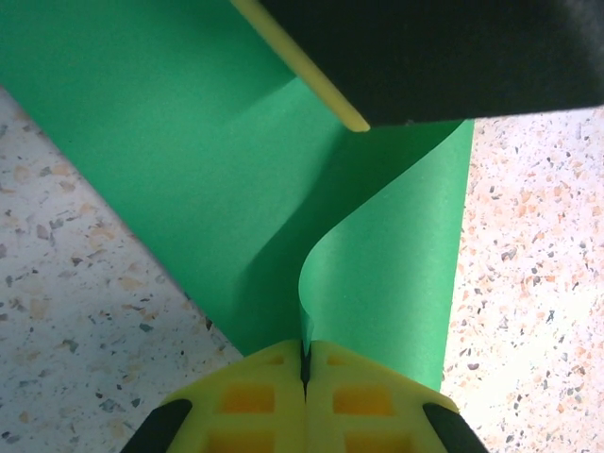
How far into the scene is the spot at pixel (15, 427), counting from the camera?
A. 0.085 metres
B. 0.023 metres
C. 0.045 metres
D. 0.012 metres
A.
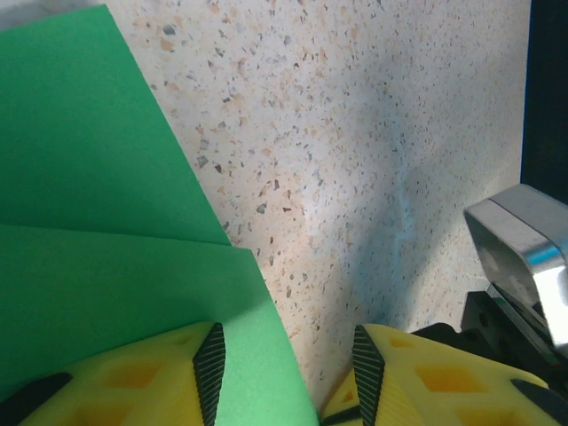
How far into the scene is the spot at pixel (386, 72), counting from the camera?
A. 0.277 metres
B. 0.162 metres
B.
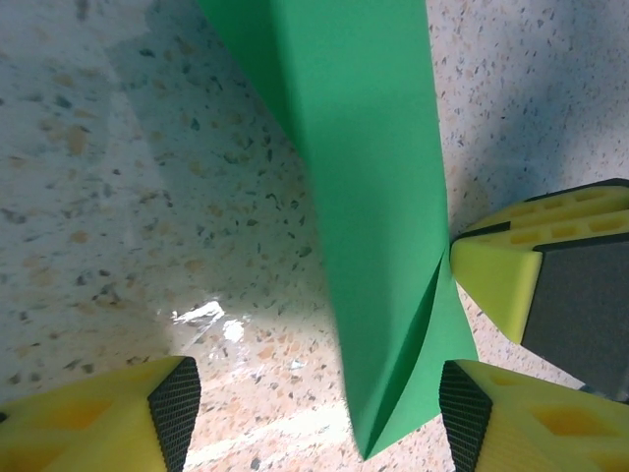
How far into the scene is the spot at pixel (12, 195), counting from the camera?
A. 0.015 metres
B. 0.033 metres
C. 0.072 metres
C.
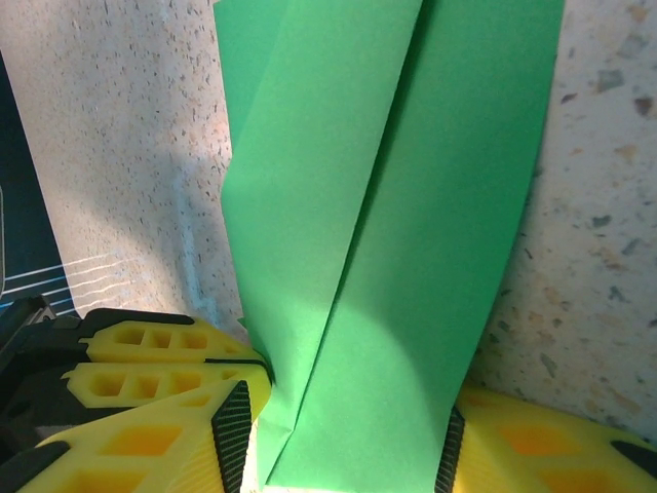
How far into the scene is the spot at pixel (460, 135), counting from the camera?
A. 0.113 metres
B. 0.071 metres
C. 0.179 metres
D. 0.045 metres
B.
